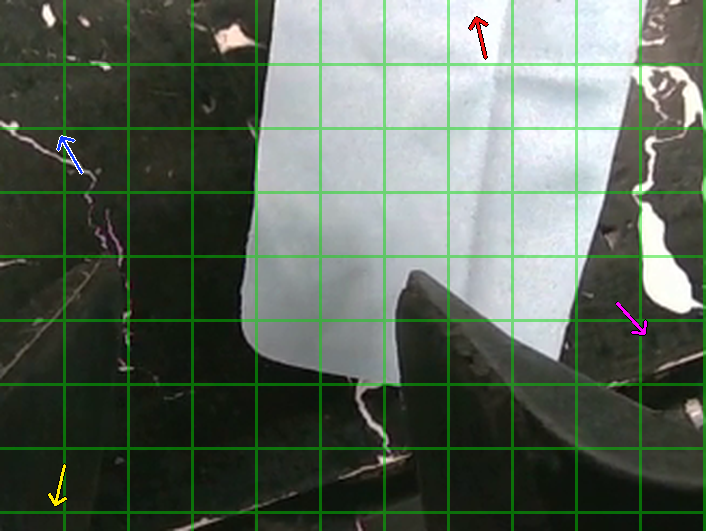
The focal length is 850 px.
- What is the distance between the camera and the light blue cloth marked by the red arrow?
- 155mm
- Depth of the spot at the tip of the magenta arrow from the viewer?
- 185mm
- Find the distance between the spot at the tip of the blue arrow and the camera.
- 156mm
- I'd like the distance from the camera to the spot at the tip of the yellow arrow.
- 107mm
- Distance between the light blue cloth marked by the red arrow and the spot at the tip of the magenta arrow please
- 76mm
